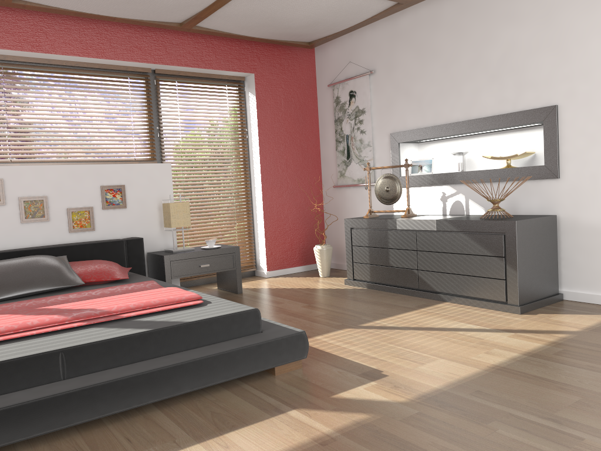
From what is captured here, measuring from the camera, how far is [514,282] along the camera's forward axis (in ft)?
11.1

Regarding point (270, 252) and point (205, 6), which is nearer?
point (205, 6)

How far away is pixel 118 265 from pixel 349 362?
6.75 feet

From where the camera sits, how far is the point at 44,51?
418 centimetres

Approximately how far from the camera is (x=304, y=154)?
5.69 metres

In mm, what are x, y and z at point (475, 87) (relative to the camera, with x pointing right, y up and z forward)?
(1396, 1101, 4147)

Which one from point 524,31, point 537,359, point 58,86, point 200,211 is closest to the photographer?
point 537,359

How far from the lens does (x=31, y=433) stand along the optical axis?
187 cm

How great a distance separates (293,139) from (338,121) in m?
0.51

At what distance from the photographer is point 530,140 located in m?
4.07

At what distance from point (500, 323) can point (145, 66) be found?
369cm

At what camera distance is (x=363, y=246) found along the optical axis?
179 inches

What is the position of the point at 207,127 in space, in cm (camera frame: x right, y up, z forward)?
(-93, 98, 520)

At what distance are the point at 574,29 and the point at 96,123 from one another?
12.6 feet

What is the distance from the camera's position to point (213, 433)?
1.94 meters

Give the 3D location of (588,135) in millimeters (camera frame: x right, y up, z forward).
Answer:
(1925, 599, 3481)

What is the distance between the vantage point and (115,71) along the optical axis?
15.5 feet

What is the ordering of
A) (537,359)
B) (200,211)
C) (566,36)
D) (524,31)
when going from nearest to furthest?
(537,359)
(566,36)
(524,31)
(200,211)

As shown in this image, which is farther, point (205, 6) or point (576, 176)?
point (205, 6)

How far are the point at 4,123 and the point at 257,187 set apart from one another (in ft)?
7.69

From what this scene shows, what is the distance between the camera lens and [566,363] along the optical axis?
8.01 feet

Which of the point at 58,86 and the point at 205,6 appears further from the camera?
the point at 58,86

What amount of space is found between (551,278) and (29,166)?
13.0 ft
